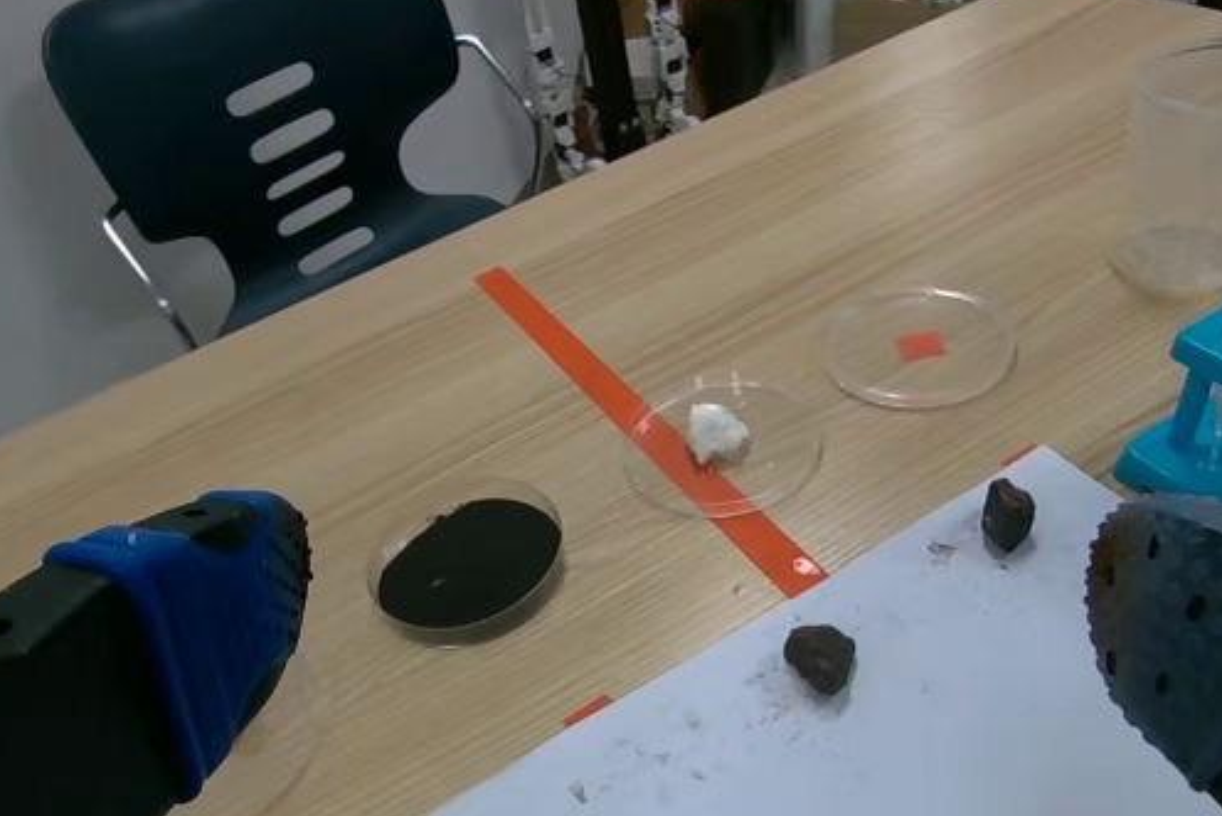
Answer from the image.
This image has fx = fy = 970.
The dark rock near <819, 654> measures 25 millimeters across.
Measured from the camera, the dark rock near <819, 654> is 349 millimeters away.
